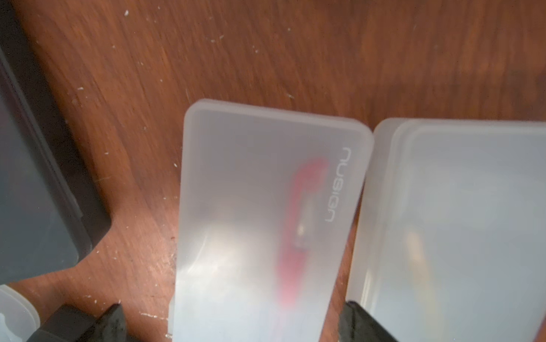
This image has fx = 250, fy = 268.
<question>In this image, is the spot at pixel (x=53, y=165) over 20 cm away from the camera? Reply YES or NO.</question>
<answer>NO</answer>
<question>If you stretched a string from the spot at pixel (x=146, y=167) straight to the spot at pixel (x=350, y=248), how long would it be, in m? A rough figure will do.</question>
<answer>0.11 m</answer>
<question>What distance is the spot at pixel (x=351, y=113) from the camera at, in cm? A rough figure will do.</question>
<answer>12 cm</answer>
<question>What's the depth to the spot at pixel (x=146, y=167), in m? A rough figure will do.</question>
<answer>0.11 m</answer>
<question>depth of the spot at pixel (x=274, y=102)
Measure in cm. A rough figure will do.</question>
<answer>11 cm</answer>
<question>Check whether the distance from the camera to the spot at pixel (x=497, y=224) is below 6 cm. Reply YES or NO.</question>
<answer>NO</answer>
